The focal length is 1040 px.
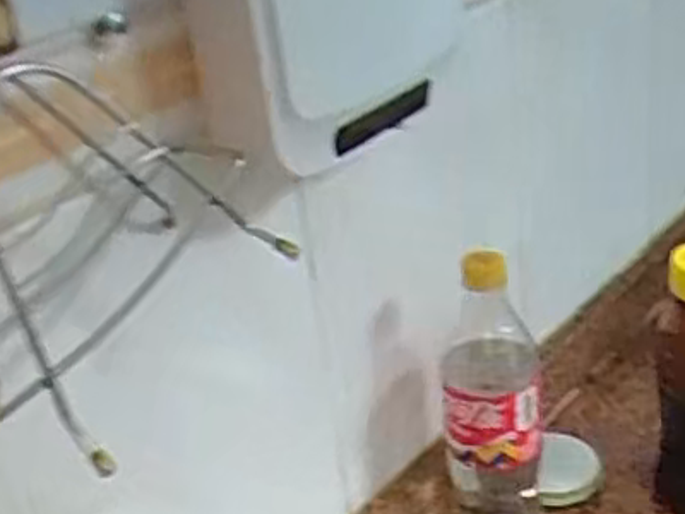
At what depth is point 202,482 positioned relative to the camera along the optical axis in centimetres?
75.9

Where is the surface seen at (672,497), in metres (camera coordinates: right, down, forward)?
(0.255, 0.186, 0.807)

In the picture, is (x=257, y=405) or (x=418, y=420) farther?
(x=418, y=420)

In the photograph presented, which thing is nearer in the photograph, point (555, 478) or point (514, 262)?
point (555, 478)

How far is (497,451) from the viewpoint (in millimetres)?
721

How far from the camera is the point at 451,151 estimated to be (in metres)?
1.171

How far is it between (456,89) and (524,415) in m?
0.411

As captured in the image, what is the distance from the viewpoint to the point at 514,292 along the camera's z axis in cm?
152.1

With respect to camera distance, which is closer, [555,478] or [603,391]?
[555,478]

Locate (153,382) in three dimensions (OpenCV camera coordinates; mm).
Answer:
(-124, 83, 679)

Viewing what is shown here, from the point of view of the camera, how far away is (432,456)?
80.6 cm

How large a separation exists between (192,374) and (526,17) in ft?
1.443

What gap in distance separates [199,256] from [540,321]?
42.47 inches

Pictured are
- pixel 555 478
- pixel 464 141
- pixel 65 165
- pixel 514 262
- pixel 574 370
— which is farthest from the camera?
pixel 514 262

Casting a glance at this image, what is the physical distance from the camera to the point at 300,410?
77.4 cm

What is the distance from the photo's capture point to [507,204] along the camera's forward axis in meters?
1.352

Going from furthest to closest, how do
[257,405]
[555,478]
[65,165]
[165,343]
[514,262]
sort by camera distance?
[514,262] > [555,478] > [257,405] > [165,343] > [65,165]

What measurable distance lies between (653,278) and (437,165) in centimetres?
30.2

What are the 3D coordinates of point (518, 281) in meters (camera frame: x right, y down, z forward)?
(0.254, 0.036, 1.503)

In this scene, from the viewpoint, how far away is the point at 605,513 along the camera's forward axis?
2.666 feet

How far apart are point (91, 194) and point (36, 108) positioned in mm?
61

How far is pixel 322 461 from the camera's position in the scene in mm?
808

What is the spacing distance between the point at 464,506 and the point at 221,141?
1.212ft
